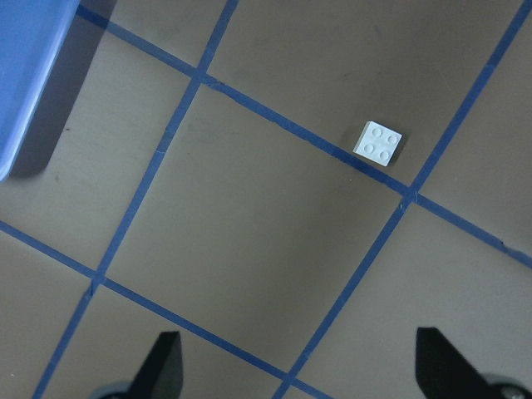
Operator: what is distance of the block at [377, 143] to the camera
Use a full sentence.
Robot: Along the camera's viewing axis, the block at [377, 143] is 14.1 inches out.
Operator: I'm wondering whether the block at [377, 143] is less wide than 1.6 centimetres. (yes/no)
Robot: No.
